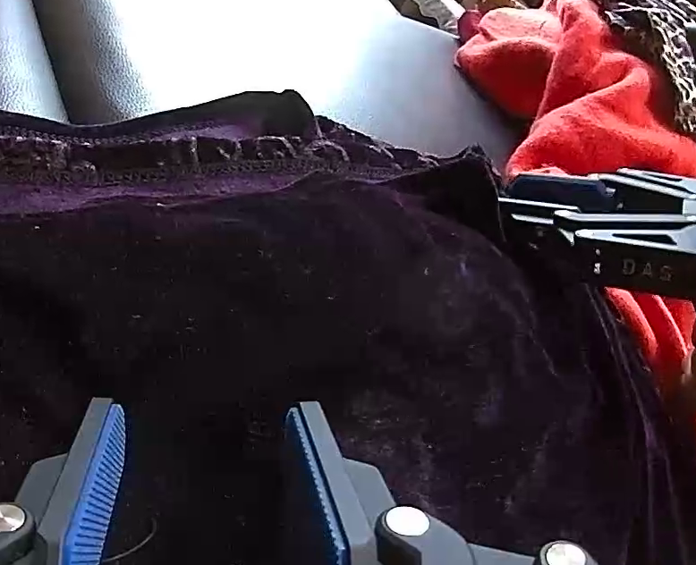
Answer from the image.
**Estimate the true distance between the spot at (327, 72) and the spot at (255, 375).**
~0.254 metres

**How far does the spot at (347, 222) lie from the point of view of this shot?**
The spot at (347, 222) sits about 0.184 metres away.

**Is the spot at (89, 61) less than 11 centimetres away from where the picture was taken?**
no

